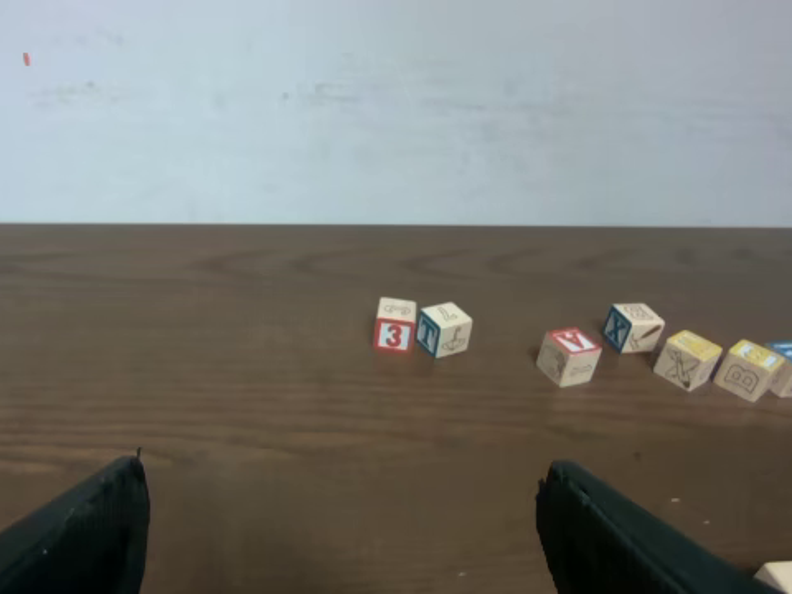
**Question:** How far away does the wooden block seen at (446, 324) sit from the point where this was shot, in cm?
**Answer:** Relative to the camera, the wooden block seen at (446, 324) sits at a depth of 40.1cm.

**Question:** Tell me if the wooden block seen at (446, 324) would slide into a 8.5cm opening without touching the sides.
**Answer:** yes

